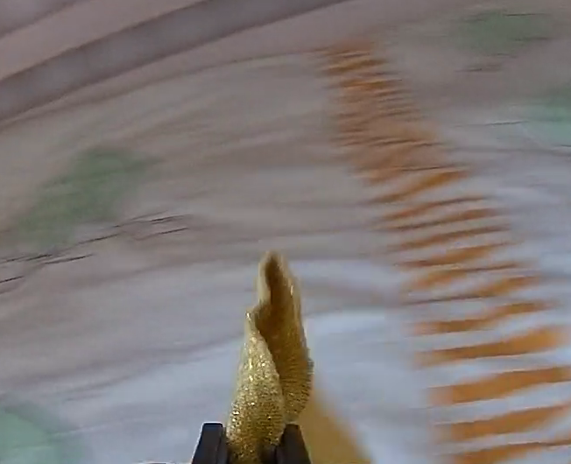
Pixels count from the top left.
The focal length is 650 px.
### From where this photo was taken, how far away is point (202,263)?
24.4 inches

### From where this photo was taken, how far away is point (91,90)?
41.6 inches

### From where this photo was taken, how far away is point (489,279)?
18.9 inches

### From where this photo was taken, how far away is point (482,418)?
14.9 inches

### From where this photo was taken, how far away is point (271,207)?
26.4 inches

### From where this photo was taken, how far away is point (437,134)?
27.2 inches

